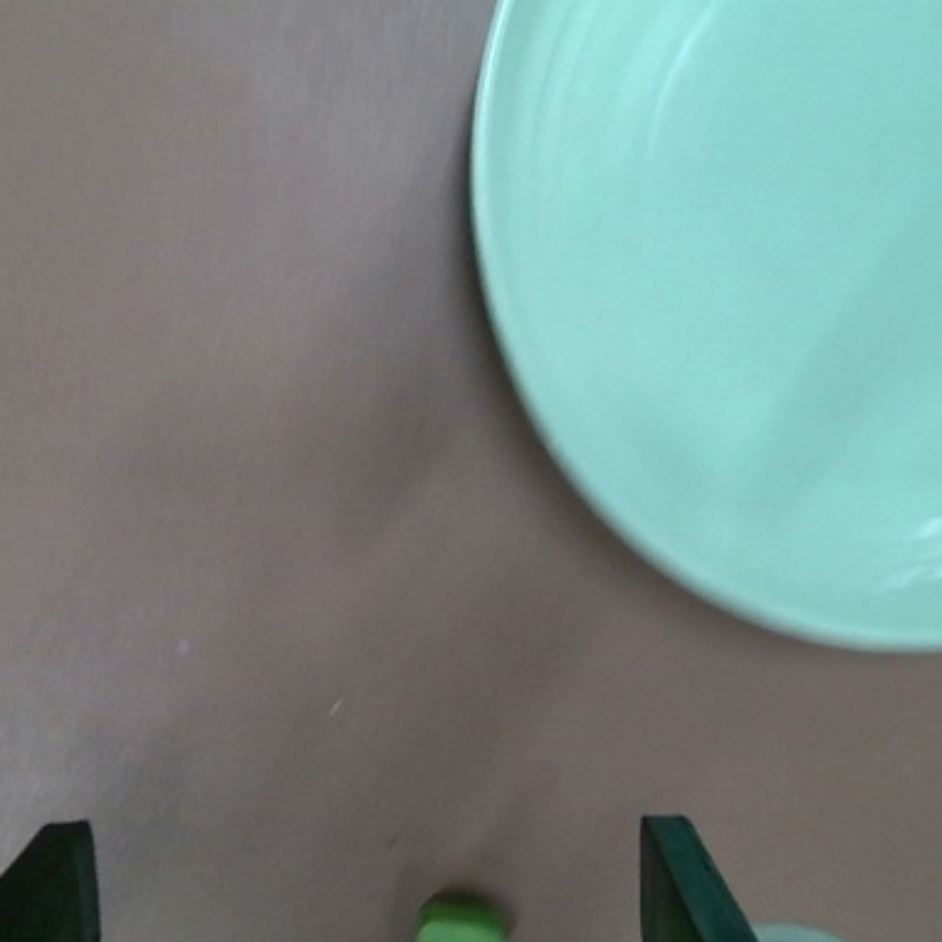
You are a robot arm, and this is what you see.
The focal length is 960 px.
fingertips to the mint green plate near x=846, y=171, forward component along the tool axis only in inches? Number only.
2.5
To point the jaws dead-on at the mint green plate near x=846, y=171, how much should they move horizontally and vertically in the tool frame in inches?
4.1 right, 4.9 up
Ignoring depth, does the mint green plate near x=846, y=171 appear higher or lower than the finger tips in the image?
higher
